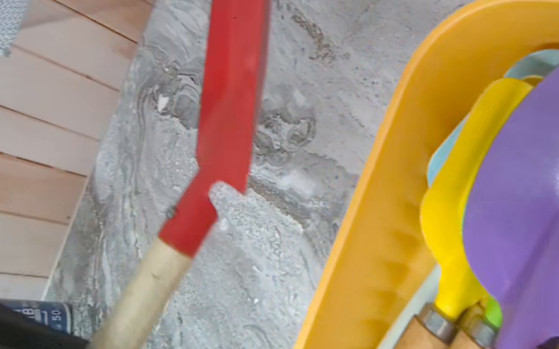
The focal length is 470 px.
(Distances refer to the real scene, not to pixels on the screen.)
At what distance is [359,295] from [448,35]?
0.13 meters

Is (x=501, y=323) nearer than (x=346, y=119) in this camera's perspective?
Yes

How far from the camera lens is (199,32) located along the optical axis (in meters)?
0.49

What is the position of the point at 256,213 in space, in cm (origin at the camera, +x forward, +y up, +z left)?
(37.0, -2.7, 1.6)

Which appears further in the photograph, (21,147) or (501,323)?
(21,147)

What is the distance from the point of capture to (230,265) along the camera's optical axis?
0.38 meters

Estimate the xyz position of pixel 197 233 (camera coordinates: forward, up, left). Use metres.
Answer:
(0.187, -0.020, 0.030)

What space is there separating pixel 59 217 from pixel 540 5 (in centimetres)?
63.9

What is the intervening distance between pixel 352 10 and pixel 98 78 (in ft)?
1.40

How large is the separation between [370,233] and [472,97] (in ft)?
0.28

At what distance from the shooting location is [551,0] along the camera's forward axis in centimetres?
17.9

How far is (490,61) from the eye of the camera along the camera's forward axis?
22.0 centimetres

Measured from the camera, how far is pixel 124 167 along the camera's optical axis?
0.53 m

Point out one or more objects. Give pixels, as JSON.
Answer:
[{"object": "shovel", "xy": [236, 80]}]

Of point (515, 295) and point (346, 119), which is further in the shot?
point (346, 119)

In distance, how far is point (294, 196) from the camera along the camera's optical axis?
34.6 centimetres

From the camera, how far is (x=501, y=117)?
0.642ft

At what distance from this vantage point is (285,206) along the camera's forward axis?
0.35 metres
